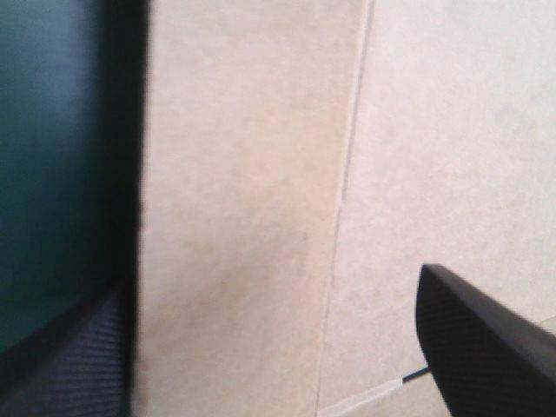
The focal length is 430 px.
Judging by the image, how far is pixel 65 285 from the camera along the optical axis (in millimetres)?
130

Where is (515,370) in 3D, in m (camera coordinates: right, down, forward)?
(0.042, 0.032, 0.075)

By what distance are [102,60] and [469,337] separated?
0.114m

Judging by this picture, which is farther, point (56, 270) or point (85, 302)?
point (56, 270)

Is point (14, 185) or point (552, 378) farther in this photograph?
point (14, 185)

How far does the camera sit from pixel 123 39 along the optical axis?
0.120m

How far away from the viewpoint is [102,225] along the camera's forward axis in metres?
0.131

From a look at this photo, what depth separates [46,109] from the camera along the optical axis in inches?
4.57

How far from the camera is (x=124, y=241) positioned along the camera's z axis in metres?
0.136

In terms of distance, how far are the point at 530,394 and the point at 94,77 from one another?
0.122 m

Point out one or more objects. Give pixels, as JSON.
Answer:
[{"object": "panel", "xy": [243, 217]}]

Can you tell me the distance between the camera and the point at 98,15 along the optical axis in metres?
0.116

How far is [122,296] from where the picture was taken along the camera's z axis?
4.17 inches

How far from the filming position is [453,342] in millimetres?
99

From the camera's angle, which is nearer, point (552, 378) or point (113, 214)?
point (552, 378)

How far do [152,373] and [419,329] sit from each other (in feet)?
0.244

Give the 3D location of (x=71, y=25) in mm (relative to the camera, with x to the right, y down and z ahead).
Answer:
(-54, -43, 117)
